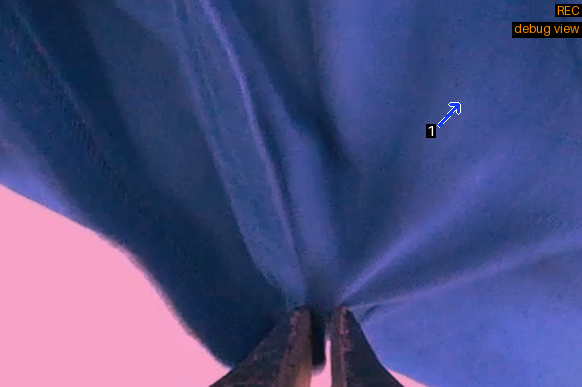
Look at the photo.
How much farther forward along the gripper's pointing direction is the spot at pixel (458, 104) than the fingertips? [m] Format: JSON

{"result_m": 0.047}

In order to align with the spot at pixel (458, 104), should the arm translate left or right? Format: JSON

{"result": "right"}

